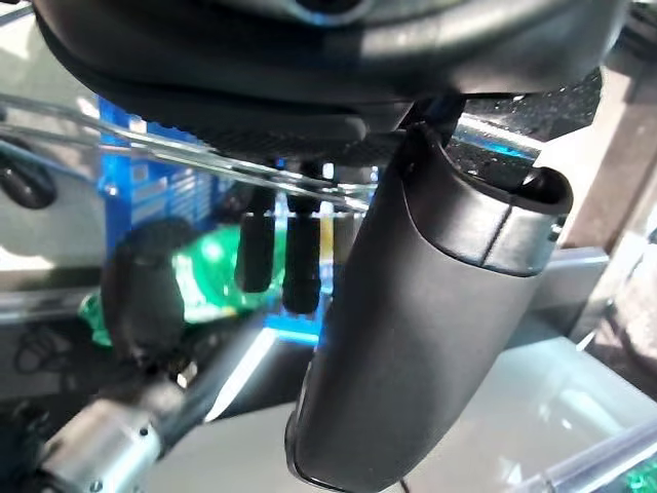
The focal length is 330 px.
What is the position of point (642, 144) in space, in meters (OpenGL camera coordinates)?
(0.800, 0.264, -0.861)

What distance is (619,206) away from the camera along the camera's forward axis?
91.8 centimetres

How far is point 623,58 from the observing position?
2.454ft

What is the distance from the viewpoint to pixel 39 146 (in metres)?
0.47

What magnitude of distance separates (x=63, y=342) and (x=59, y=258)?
0.15 meters

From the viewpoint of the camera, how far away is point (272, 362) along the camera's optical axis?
1.955ft

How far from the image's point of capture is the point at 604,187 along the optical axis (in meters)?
0.95

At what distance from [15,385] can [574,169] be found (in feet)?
3.97

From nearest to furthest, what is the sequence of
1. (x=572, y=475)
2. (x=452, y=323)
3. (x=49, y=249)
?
(x=452, y=323) < (x=572, y=475) < (x=49, y=249)

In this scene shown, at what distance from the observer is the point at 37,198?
493 mm

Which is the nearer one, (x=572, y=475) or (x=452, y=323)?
(x=452, y=323)

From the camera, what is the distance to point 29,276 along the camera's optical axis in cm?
53.7

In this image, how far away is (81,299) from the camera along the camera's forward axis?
491 mm

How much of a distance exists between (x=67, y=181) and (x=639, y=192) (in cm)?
126.6

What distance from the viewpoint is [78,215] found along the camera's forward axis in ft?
1.73

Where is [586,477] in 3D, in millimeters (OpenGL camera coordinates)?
(295, -273, -390)

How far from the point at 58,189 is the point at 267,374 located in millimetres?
445

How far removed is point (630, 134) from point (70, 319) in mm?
1297

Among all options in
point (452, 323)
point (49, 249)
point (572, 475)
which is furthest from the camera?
point (49, 249)

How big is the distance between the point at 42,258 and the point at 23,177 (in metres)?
0.14

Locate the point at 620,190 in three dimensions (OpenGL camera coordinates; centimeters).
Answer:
(78.5, 15.1, -91.3)

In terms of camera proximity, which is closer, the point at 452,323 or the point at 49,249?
the point at 452,323
